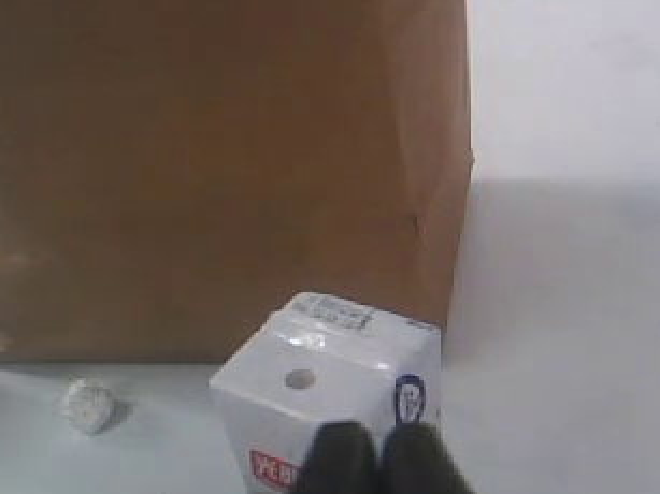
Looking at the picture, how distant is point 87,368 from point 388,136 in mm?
173

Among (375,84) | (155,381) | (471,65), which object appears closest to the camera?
(375,84)

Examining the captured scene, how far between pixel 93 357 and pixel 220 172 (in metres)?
0.117

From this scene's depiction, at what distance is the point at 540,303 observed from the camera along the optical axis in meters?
0.418

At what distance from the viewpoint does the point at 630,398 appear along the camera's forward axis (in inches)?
14.46

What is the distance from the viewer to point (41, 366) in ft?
1.401

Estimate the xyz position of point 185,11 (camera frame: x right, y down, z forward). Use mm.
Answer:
(-41, -67, 300)

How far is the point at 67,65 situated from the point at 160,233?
0.068 m

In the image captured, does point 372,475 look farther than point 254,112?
No

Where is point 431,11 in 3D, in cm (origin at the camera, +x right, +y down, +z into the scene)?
(3.3, -7.7, 34.3)

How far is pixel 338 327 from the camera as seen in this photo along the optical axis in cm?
28.2

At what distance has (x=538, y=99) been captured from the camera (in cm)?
56.3

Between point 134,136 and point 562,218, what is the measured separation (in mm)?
212

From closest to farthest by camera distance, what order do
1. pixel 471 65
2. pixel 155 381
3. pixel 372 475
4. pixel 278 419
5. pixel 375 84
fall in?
1. pixel 372 475
2. pixel 278 419
3. pixel 375 84
4. pixel 155 381
5. pixel 471 65

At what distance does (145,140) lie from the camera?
33.4 centimetres

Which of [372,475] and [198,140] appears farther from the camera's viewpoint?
[198,140]

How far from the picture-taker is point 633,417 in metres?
0.360

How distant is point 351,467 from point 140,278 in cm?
28.3

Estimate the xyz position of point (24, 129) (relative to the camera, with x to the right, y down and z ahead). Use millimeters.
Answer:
(-97, -37, 338)

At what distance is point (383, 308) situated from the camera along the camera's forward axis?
370 mm

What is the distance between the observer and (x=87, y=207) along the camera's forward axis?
35.8 cm

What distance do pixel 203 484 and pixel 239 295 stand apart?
0.066 meters

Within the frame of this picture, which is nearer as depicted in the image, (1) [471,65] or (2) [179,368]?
(2) [179,368]
